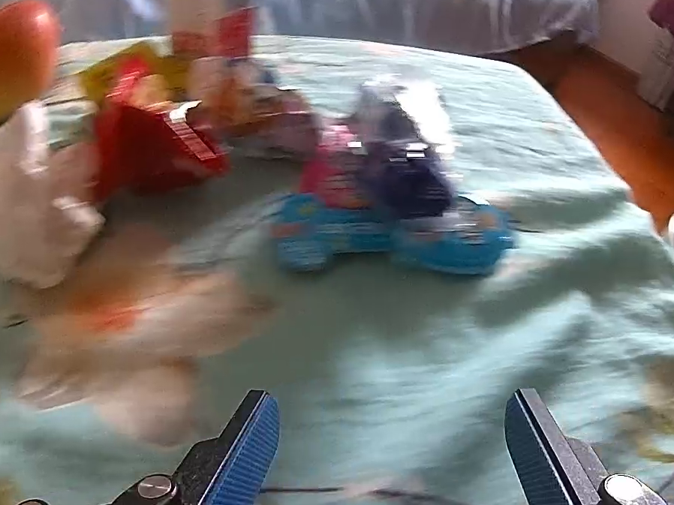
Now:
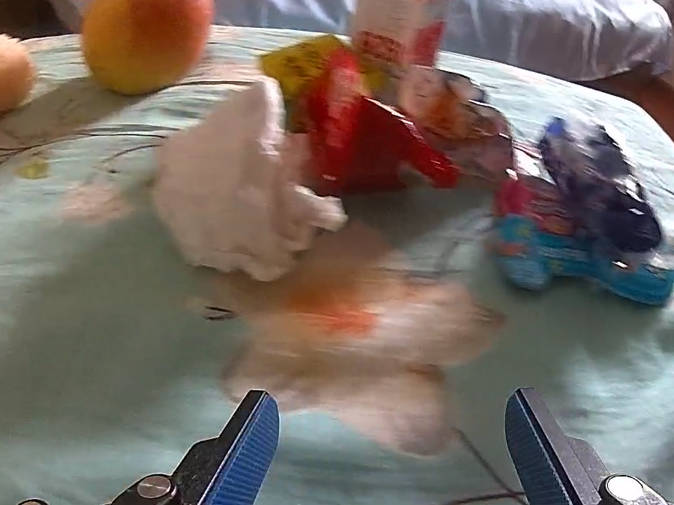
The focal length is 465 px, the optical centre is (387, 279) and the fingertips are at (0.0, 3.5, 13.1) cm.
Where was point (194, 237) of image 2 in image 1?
out of view
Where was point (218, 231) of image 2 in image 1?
[6, 247]
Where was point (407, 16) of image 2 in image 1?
[206, 9]
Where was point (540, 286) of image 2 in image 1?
[319, 266]
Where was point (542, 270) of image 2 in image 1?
[322, 249]
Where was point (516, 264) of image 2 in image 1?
[291, 246]
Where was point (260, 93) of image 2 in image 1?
[23, 118]
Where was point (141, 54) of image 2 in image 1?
out of view
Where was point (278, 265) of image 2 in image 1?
[55, 272]
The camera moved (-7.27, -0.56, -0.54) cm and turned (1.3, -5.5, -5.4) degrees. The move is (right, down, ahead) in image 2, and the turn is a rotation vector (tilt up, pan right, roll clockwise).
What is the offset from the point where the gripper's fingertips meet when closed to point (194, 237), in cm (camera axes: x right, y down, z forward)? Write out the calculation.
Match in image 1: out of view, so can't triangulate
Depth by eye ≈ 15.7 cm
Right of the camera ≈ -7.0 cm
Down from the camera ≈ -1.5 cm
From the fingertips = (right, down, depth) − fingertips = (-7.0, -1.5, 15.7) − (0.0, 3.5, 13.1) = (-7.0, -5.0, 2.6) cm
Would closing now pinch that exact spot? no
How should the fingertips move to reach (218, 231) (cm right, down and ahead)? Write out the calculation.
Match in image 1: (6, 247)
Lens distortion: too large to triangulate
Depth by eye ≈ 15.3 cm
Right of the camera ≈ -5.8 cm
Down from the camera ≈ -1.6 cm
From the fingertips = (right, down, depth) − fingertips = (-5.8, -1.6, 15.3) − (0.0, 3.5, 13.1) = (-5.8, -5.1, 2.2) cm
Would closing now pinch that exact spot? no
